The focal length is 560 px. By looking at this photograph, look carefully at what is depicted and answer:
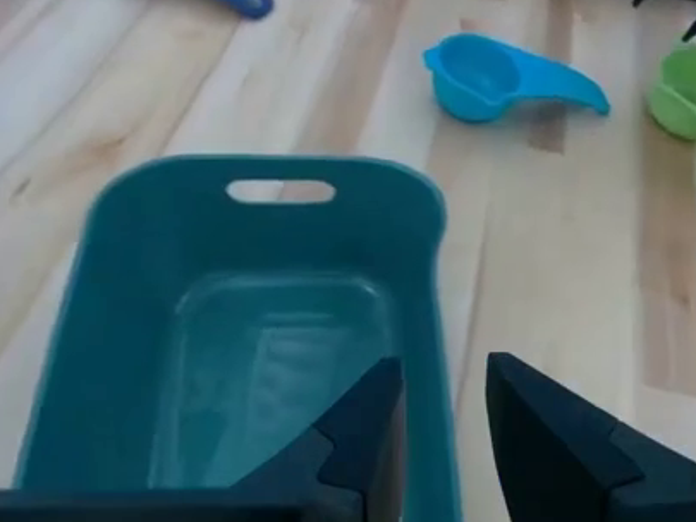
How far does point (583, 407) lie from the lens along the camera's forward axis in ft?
0.250

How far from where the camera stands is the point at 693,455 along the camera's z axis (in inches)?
10.34

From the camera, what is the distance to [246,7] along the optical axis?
1.413ft

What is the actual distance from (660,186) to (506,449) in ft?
1.116

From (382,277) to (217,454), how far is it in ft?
0.386

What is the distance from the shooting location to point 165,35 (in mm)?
431

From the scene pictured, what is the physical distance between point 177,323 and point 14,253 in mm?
107

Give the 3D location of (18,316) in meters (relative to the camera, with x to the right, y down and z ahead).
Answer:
(-0.167, 0.029, 0.295)

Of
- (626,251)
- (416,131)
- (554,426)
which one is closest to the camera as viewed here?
(554,426)

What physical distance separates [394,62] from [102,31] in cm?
21.7

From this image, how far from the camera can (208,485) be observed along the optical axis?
0.805 ft

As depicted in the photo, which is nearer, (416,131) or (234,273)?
(234,273)

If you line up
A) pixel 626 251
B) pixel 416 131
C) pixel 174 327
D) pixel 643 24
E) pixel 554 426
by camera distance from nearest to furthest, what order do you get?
1. pixel 554 426
2. pixel 174 327
3. pixel 626 251
4. pixel 416 131
5. pixel 643 24

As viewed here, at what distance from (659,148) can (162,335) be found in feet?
1.144

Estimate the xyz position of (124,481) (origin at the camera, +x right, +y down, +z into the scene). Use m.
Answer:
(-0.090, 0.089, 0.228)

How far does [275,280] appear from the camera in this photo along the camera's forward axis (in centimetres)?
30.3

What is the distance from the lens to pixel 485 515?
245mm

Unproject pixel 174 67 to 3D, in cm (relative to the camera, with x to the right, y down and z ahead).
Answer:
(-12.3, -13.7, 41.2)

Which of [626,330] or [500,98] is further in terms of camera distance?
[500,98]

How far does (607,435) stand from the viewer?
6.7 cm

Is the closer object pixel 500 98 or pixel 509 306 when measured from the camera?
pixel 509 306

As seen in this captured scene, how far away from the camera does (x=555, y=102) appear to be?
1.321ft

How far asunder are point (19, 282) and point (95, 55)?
0.627 ft
